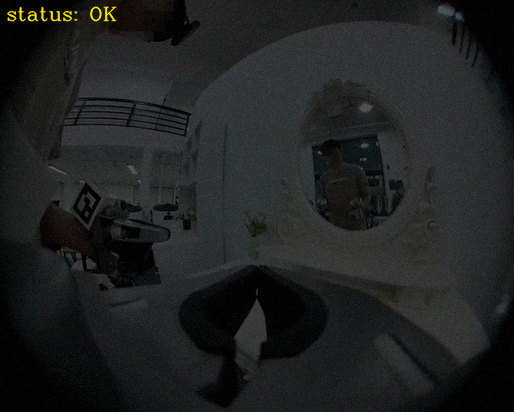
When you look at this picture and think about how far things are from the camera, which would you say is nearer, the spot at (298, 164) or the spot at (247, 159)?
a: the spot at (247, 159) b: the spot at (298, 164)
b
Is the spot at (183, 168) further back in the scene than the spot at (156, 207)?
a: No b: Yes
a
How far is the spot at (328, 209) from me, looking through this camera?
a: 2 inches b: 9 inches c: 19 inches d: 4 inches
c
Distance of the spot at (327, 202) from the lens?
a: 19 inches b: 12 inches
a
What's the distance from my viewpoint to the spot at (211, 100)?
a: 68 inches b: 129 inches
a
